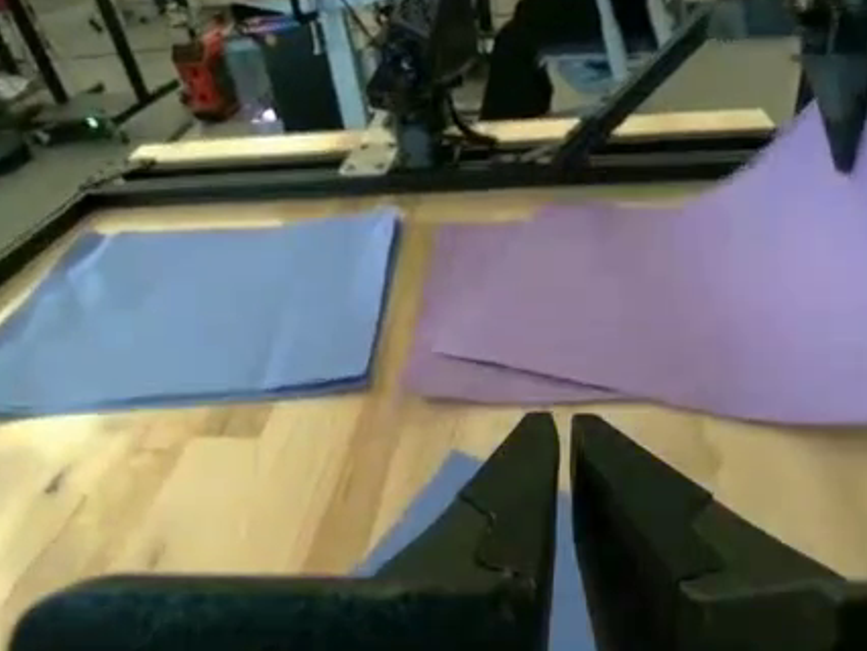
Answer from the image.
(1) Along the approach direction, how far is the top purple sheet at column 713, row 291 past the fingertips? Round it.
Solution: 0.36 m
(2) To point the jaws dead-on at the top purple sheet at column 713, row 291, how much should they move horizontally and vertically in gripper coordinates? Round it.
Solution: right by 0.15 m / down by 0.08 m
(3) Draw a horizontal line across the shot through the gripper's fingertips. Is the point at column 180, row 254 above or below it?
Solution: above
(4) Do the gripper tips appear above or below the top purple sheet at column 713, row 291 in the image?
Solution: below
